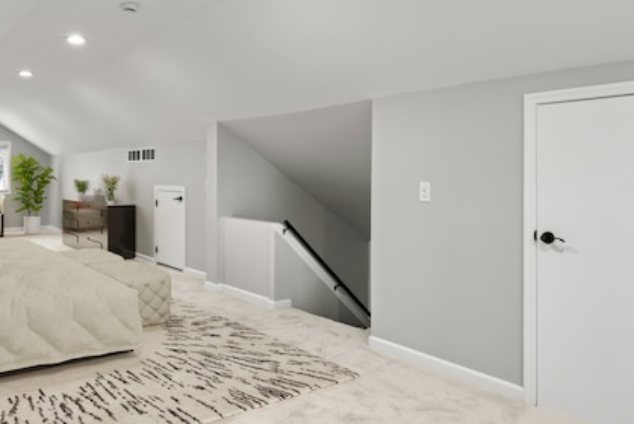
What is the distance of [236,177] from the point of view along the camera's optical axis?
5504 millimetres

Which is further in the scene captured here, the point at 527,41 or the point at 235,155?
the point at 235,155

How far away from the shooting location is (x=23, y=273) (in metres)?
3.43

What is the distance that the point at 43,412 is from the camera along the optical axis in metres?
2.59

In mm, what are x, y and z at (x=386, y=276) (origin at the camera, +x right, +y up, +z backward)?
(476, -447, -3796)

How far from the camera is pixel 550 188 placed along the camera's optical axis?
2973 millimetres

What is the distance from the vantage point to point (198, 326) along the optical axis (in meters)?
4.20

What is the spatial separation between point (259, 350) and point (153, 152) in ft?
13.4

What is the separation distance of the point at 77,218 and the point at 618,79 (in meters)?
7.31

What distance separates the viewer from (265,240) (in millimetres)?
4982

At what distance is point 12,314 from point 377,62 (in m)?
2.72

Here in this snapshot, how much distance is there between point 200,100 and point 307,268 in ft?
6.49

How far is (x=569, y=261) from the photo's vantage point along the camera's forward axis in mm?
2934

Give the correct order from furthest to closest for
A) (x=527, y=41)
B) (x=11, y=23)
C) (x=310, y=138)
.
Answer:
(x=310, y=138)
(x=11, y=23)
(x=527, y=41)

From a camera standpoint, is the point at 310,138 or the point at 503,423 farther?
the point at 310,138

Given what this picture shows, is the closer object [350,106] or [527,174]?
[527,174]

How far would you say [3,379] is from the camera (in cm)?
298

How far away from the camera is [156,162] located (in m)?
6.85

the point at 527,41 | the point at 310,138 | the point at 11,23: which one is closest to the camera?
the point at 527,41

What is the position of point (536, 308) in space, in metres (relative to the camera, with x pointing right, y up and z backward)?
(1.18, -0.52, -3.06)

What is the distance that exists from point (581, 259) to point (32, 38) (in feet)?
13.6

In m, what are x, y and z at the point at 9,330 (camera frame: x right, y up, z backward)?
(-1.79, -0.70, -2.88)

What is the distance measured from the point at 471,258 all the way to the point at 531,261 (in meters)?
0.36
